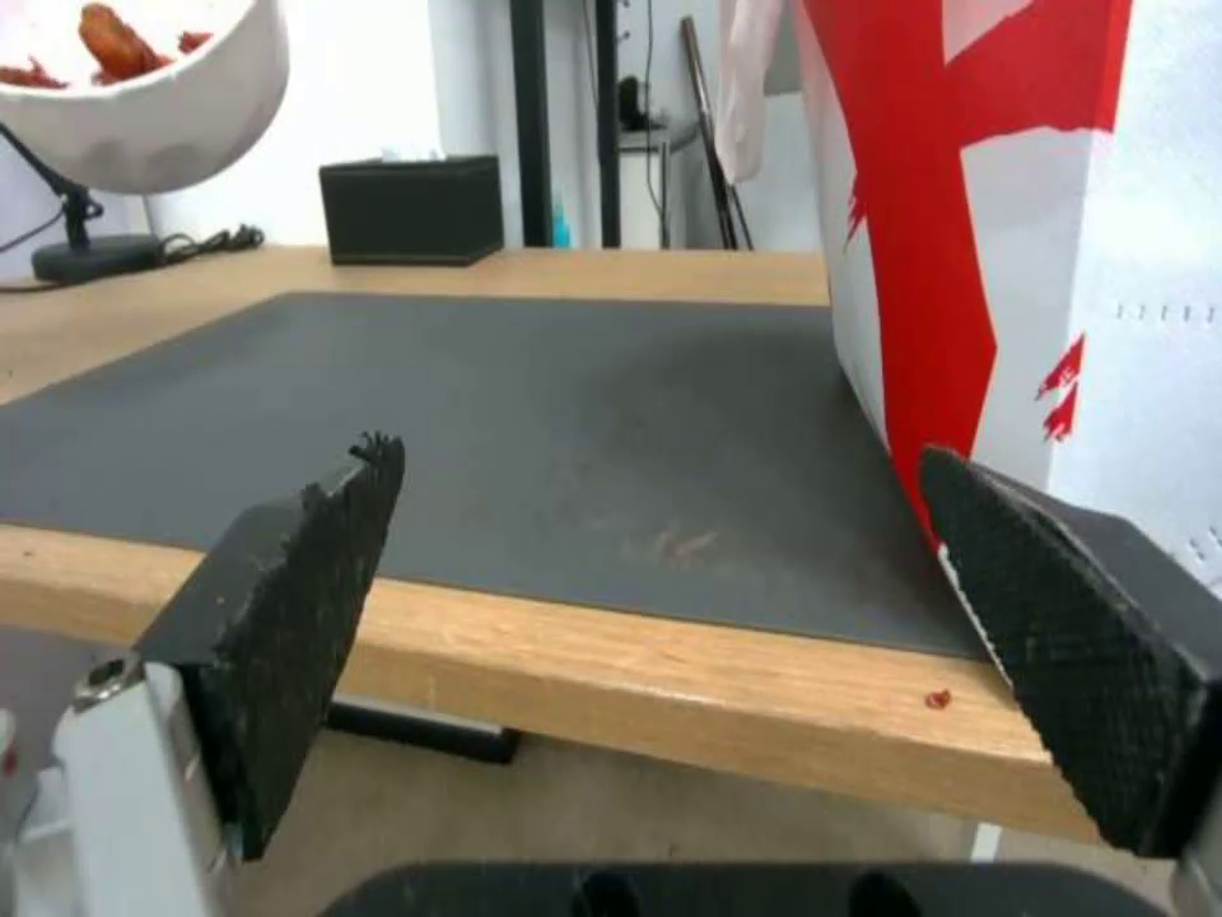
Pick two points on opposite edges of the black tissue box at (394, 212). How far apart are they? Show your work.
True span ~ 22.8 cm
Endpoints: (325, 216), (501, 208)
Span in the image = sqrt((501 - 325)**2 + (216 - 208)**2) = 176 px
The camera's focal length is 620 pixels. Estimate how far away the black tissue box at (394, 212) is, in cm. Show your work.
Depth = focal length * true span / span in the image = 620 * 22.8 / 176 = 80.3 cm
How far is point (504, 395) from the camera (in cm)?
44.5
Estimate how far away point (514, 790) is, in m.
1.205
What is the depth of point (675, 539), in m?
0.300
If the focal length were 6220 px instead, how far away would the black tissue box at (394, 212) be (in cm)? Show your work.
Depth = focal length * true span / span in the image = 6220 * 22.8 / 176 = 805.8 cm
